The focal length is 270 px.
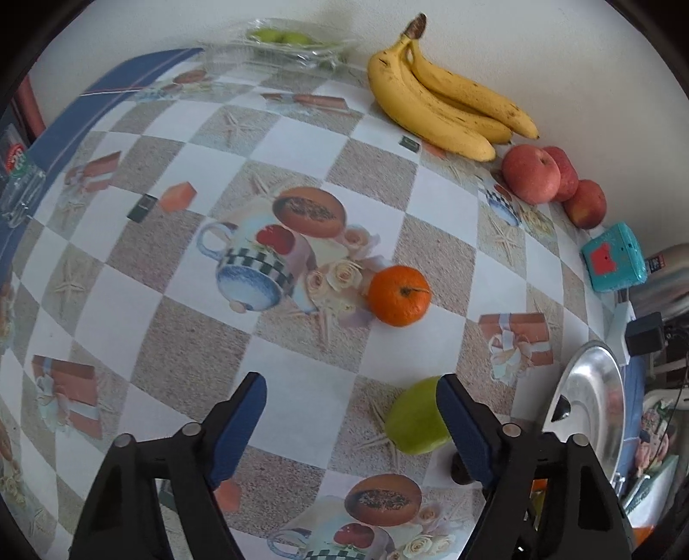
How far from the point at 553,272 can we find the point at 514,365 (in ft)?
0.415

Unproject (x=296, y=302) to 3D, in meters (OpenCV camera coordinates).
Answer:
(-0.031, 0.000, 0.155)

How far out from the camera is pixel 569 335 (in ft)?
0.669

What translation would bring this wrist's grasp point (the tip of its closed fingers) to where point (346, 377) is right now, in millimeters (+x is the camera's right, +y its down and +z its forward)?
(-1, 8, 19)

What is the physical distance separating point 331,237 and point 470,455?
0.482 ft

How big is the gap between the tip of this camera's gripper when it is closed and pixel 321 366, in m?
0.023

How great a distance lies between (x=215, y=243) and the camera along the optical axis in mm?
152

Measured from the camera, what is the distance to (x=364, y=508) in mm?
127

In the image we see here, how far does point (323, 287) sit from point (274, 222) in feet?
0.181

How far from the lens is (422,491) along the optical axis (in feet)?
0.450

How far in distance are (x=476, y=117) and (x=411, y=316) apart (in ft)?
0.828

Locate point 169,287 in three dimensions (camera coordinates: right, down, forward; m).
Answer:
(-0.112, -0.010, 0.138)

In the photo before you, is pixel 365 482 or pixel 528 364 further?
pixel 528 364

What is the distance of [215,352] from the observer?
13.6 centimetres

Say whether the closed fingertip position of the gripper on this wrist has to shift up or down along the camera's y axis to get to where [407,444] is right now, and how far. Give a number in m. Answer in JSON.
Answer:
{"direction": "down", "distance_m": 0.038}

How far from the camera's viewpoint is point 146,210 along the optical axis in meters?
0.145

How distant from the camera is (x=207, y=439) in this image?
66 mm

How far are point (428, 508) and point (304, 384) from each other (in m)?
0.123

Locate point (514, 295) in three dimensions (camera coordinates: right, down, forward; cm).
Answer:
(14.1, -0.7, 19.5)

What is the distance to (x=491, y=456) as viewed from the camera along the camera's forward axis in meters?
0.062

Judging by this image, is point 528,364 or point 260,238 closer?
point 260,238

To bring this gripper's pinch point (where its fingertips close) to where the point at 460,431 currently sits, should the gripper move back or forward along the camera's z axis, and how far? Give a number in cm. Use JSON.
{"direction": "back", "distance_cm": 4.7}

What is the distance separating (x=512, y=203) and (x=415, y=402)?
0.238m

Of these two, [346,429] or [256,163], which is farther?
[256,163]

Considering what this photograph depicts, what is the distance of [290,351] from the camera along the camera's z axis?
0.479ft
